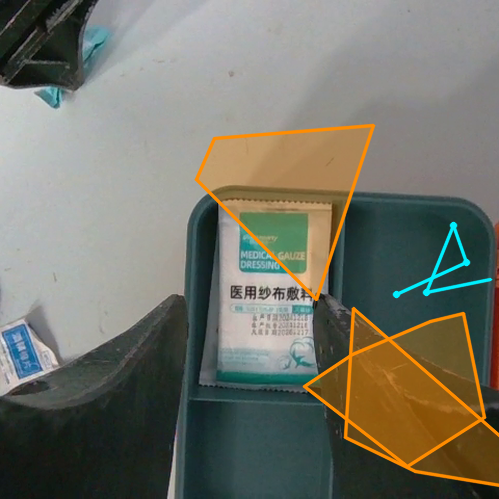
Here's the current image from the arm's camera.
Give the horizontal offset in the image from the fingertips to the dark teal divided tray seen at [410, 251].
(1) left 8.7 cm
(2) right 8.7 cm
(2)
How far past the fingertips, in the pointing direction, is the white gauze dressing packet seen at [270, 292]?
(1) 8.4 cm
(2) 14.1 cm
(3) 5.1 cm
(3)
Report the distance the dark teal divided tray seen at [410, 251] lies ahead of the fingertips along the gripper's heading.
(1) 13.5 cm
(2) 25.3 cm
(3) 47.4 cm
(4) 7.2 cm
(4)
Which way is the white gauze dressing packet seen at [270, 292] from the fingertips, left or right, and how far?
right 1.1 cm
